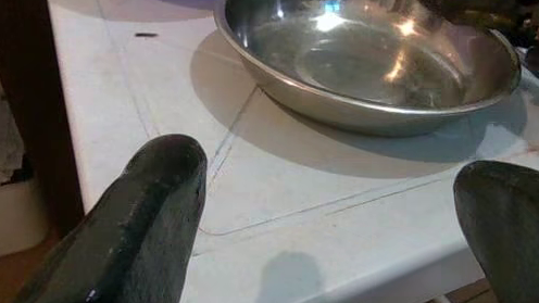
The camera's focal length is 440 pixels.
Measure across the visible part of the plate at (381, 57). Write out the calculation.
Physical size ~ 14.7 cm
Endpoints: (214, 20), (515, 87)
Size in pixels = sqrt((515 - 214)**2 + (87 - 20)**2) = 308 px
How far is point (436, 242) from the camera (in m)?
0.173
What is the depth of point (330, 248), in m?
0.163
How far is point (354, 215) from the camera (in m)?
0.177
